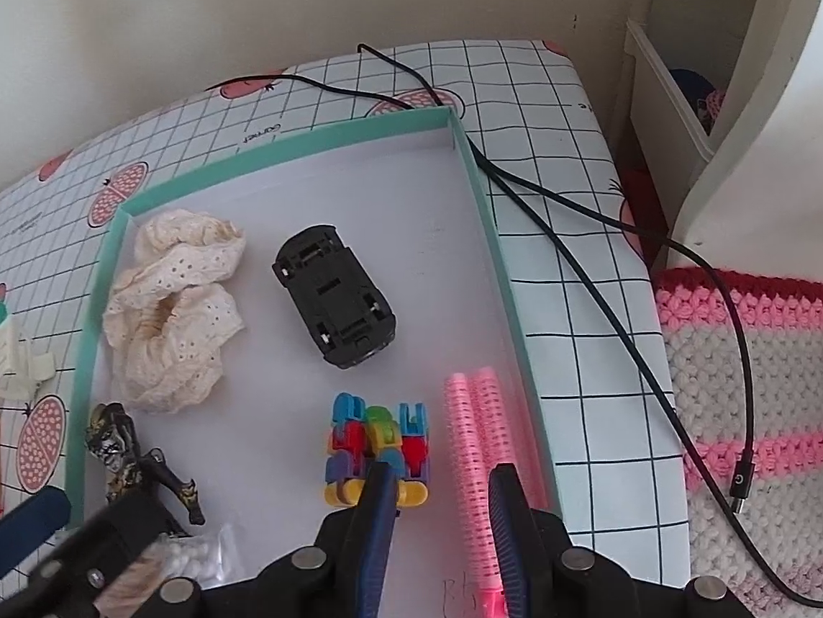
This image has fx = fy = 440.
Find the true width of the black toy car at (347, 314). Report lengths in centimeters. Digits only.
3.3
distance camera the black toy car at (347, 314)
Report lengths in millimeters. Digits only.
178
